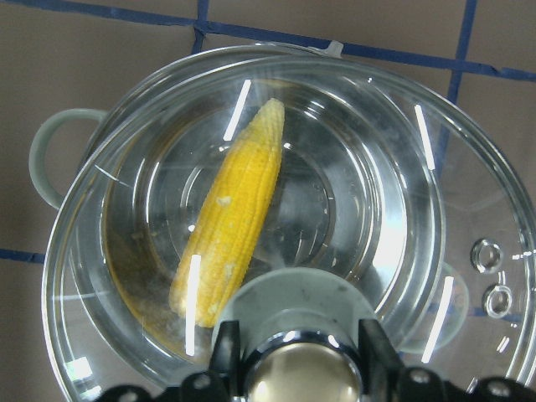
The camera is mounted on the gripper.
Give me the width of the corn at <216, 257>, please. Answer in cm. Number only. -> 4.7
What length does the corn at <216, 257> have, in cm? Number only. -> 16.5
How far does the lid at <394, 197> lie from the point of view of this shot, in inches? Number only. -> 10.7
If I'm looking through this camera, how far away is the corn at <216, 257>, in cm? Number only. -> 28.2
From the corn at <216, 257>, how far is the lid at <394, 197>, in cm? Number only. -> 13.4
